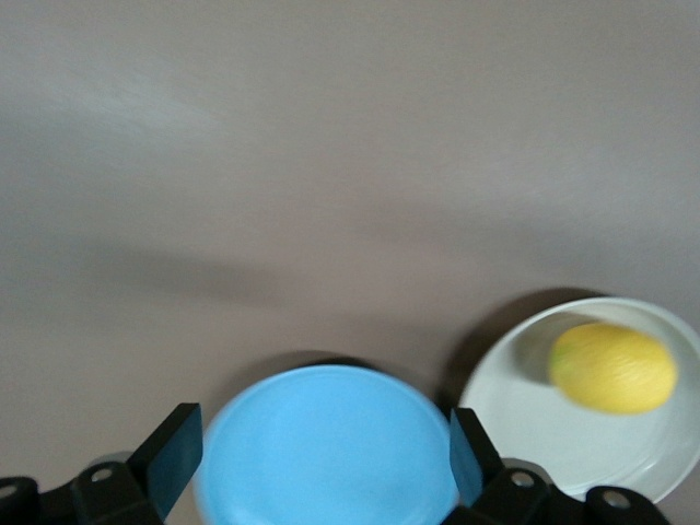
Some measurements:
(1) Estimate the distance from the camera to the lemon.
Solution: About 26.8 centimetres.
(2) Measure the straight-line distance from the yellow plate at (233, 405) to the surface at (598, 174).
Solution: I don't see any yellow plate in this image.
